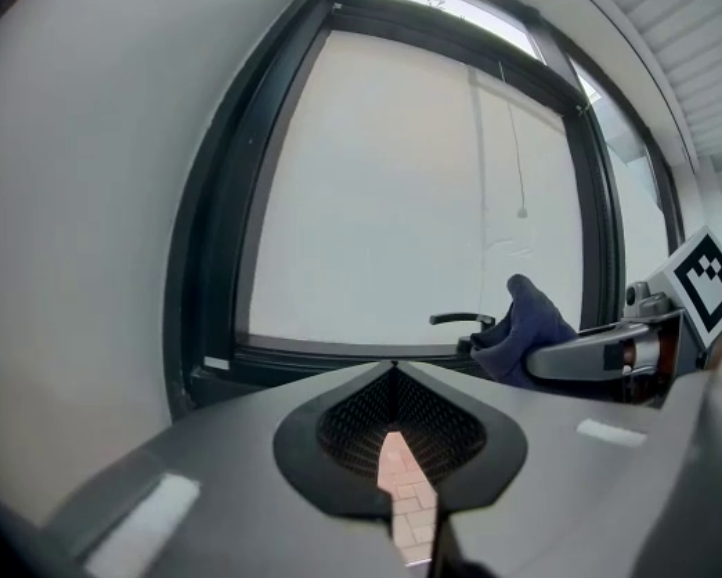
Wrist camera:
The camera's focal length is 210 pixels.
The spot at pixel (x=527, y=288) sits 14 centimetres from the camera.
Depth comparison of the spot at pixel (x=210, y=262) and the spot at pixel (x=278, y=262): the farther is the spot at pixel (x=278, y=262).
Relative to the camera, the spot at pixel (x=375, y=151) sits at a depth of 33 centimetres.
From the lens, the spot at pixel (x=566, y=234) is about 39 centimetres away.
